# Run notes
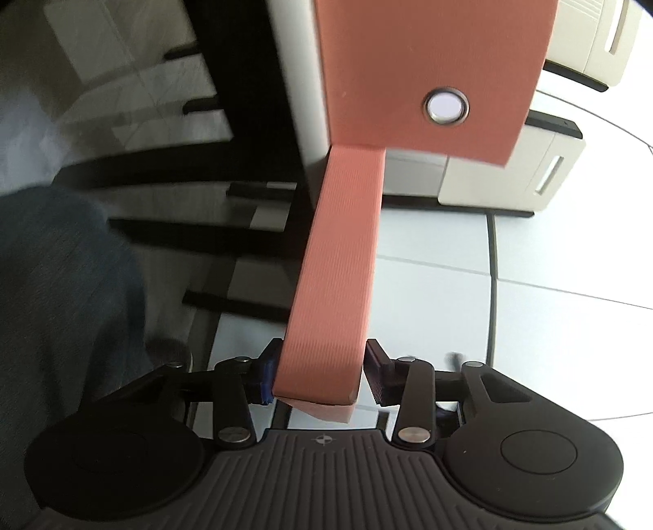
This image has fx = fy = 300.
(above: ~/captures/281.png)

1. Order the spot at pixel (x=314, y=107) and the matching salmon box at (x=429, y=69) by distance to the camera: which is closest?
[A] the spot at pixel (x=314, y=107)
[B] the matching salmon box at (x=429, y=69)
B
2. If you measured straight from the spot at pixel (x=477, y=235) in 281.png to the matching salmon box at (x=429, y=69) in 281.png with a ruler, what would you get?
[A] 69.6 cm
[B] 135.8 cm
A
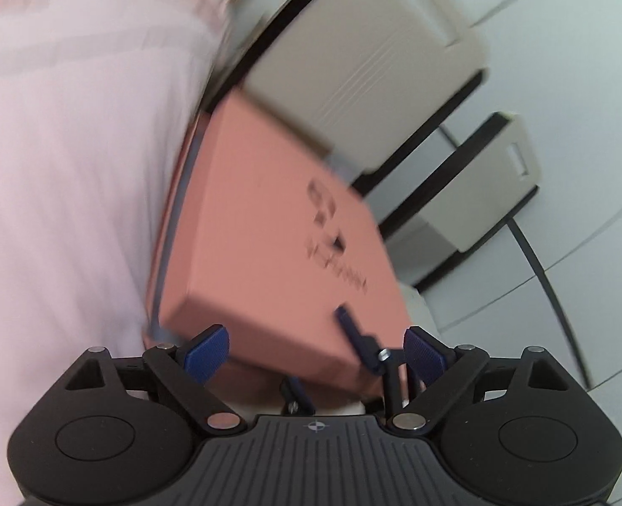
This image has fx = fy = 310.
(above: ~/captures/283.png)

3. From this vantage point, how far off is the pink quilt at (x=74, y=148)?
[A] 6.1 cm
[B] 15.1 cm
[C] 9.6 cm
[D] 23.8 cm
B
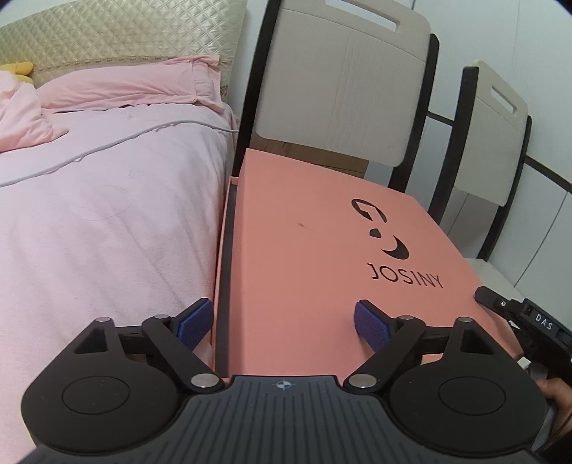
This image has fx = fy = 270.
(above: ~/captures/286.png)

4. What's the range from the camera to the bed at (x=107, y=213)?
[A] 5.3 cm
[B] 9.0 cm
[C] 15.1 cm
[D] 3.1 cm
C
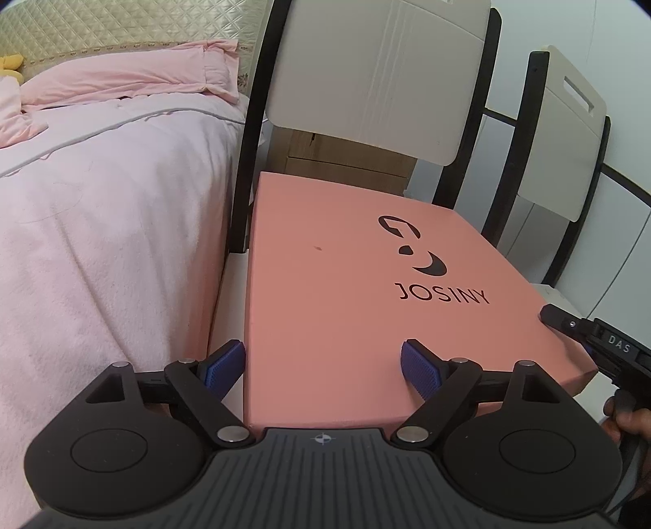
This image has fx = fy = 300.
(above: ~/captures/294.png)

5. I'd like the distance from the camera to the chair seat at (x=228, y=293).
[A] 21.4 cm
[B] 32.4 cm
B
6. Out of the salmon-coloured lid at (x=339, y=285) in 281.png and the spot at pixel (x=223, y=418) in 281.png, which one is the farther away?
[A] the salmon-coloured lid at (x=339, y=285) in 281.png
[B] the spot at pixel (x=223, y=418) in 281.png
A
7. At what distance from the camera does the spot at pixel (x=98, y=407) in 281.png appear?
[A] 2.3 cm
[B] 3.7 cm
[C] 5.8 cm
C
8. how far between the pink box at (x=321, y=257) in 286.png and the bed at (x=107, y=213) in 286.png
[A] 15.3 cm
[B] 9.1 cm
A
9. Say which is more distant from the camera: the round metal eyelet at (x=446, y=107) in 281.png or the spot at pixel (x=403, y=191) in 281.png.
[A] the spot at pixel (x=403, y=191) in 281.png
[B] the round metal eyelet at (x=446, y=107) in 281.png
A
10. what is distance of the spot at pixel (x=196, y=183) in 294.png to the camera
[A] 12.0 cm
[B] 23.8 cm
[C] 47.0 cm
B
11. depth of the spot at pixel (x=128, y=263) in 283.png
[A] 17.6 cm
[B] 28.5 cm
A
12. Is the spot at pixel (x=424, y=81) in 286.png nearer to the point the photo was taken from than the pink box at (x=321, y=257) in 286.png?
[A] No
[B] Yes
A
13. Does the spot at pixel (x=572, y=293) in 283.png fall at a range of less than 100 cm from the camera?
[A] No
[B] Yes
B
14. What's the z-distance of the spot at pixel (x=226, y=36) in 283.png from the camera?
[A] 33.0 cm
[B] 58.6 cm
B
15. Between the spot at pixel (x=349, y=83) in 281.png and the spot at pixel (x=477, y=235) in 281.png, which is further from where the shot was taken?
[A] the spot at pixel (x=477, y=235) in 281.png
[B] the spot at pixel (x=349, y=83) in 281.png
A
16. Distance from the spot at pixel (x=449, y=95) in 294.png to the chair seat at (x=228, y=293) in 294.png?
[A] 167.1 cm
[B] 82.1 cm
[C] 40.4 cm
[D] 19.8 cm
C
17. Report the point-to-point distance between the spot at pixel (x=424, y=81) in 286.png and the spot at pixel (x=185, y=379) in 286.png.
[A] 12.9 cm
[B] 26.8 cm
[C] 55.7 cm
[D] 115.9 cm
C
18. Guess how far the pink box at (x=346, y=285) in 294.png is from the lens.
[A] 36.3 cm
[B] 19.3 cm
B
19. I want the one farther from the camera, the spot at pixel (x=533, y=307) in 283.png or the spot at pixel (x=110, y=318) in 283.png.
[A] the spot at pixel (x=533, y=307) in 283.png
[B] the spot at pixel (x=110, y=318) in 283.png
A
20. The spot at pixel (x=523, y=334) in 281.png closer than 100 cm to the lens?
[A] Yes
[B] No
A
